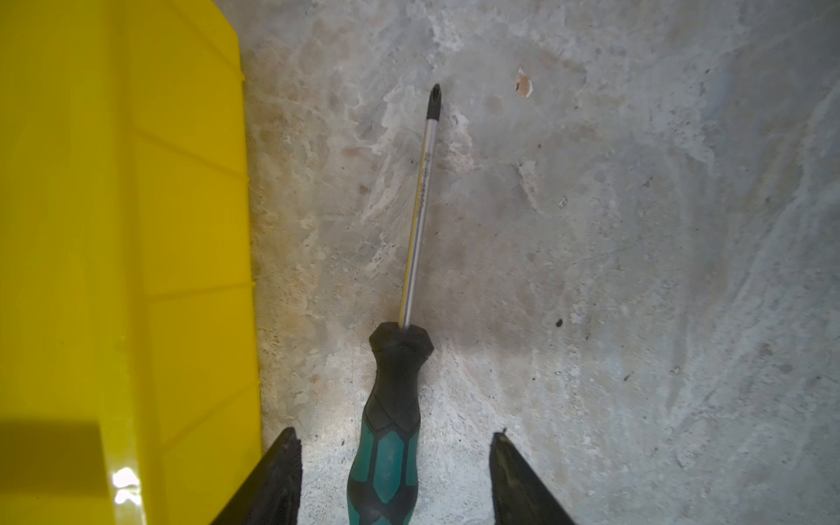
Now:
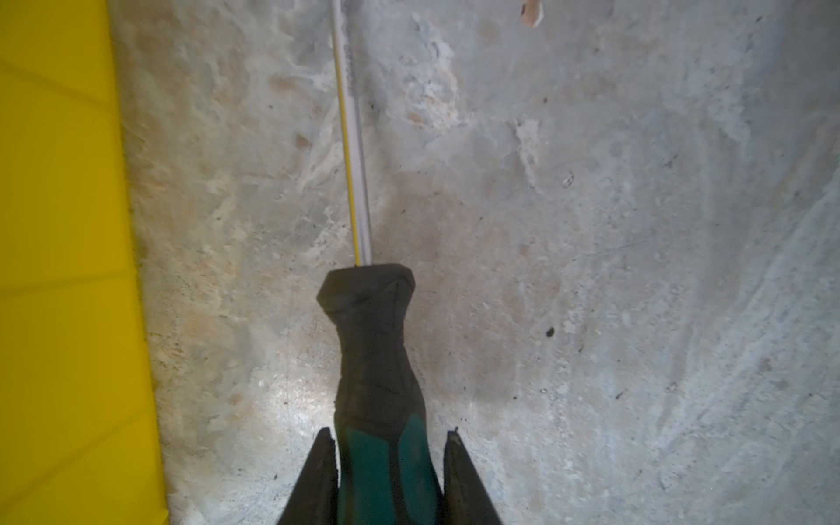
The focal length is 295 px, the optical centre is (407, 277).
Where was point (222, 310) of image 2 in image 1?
[307, 310]
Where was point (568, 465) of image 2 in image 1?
[587, 440]
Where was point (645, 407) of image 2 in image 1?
[652, 389]
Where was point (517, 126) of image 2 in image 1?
[519, 166]
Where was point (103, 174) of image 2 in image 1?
[240, 220]
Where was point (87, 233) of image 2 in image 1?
[232, 257]
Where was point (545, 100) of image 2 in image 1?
[539, 145]
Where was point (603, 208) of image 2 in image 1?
[594, 221]
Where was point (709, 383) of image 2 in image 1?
[712, 367]
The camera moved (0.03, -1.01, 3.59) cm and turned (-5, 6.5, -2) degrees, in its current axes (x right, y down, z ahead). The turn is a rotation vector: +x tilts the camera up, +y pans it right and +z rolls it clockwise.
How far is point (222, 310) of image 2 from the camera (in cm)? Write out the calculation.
Same point in image 1: (307, 310)
Lens distortion: small
With the camera's turn undone = (307, 310) rotated by (5, -6.5, 2) degrees = (268, 281)
Disparity in x = 268 − 222 = 46 px
Pixels from centre = 268 − 407 = -139 px
Depth = (focal length × move right − pixels from centre × move ahead) ÷ disparity = (295 × 0.03 − (-139) × 3.59) ÷ 46 = (8.85 − (-499.01)) ÷ 46 = 507.86 ÷ 46 = 11.0 cm
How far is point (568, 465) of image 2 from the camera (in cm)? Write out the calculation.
Same point in image 1: (587, 440)
Lens distortion: small, but non-square pixels can throw off triangulation
Depth by eye ≈ 12.8 cm
